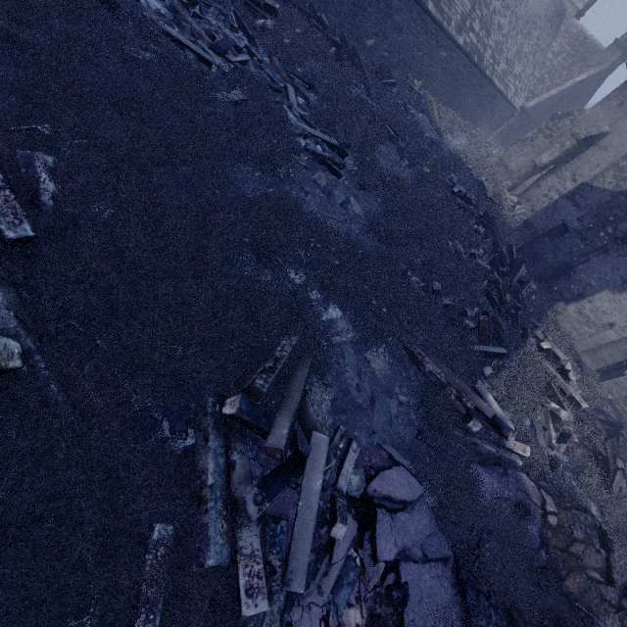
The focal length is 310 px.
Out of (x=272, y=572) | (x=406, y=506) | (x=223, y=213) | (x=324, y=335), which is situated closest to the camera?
(x=272, y=572)

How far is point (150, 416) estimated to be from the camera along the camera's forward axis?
2.71 metres

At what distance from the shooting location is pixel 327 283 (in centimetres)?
494

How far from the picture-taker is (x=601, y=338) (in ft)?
37.5

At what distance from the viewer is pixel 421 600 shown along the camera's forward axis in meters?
3.22

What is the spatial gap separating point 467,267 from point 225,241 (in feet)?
22.5

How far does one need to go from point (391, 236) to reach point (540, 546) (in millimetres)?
5665

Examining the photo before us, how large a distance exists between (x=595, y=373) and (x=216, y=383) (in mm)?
12899

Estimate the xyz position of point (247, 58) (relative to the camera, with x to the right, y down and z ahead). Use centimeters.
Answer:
(-151, -582, 714)

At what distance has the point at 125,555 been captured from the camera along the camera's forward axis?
84.0 inches

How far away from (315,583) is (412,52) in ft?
68.3

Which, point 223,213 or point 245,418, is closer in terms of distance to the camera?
point 245,418

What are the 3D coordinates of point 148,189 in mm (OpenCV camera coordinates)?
(-1943, -1458, 3689)

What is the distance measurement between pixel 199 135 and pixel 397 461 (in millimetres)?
5386

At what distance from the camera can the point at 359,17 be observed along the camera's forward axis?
42.7ft

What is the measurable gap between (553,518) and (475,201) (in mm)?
10130

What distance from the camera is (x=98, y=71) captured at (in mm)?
4301

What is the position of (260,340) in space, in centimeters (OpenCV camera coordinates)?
(-61, 31, 359)

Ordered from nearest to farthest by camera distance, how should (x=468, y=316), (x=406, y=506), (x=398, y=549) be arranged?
(x=398, y=549), (x=406, y=506), (x=468, y=316)

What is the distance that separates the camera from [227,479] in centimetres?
253

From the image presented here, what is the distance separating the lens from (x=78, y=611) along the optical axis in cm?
190

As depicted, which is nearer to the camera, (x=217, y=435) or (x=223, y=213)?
(x=217, y=435)

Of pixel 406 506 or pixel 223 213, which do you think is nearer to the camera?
pixel 406 506
